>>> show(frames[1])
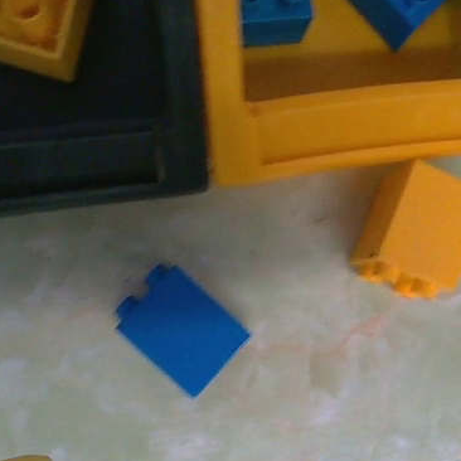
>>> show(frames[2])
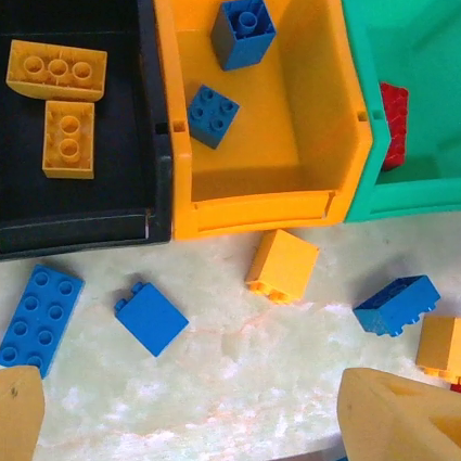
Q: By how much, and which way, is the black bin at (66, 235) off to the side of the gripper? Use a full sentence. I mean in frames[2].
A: Relative to the jaws, the side-to-side position of the black bin at (66, 235) is 3.0 inches left.
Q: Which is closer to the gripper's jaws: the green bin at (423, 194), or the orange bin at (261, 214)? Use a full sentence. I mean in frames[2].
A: If you compare the green bin at (423, 194) and the orange bin at (261, 214), the one nearest the gripper jaws is the orange bin.
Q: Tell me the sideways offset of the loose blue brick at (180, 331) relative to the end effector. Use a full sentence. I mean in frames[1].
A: With respect to the gripper tips, the lateral displacement of the loose blue brick at (180, 331) is 1.2 inches left.
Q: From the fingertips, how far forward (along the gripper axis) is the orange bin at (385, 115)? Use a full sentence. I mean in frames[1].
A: The gripper's remaining advance to be level with the orange bin at (385, 115) is 4.0 inches.
